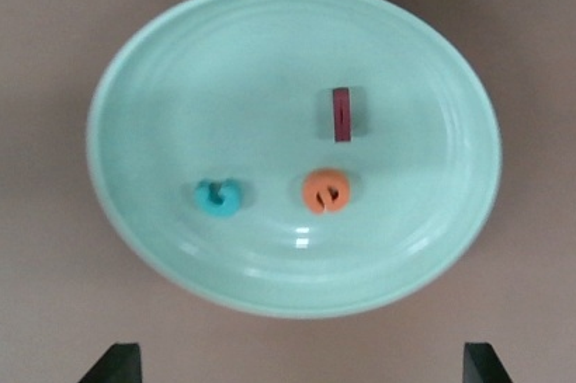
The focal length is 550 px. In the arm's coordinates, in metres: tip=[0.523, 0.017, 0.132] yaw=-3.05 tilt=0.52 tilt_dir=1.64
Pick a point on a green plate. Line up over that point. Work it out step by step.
Green plate: pixel (208, 73)
Spot straight below the gripper: (319, 123)
Error right in the image ≈ -0.052 m
Error up in the image ≈ 0.028 m
Image right, in the arm's axes = (cos(yaw), sin(yaw)) = (cos(-3.05), sin(-3.05)) = (-0.996, -0.091)
Image up, in the arm's axes = (-sin(yaw), cos(yaw)) = (0.091, -0.996)
Move = error right · image right + error up · image up = -0.052 · (-0.996, -0.091) + 0.028 · (0.091, -0.996) = (0.054, -0.023) m
Goal = tip + move = (0.523, 0.017) + (0.054, -0.023) = (0.577, -0.006) m
Length of the move = √(0.054² + (-0.023)²) = 0.059 m
Already lined up (within 0.02 m)? 0.059 ≥ 0.02, so no
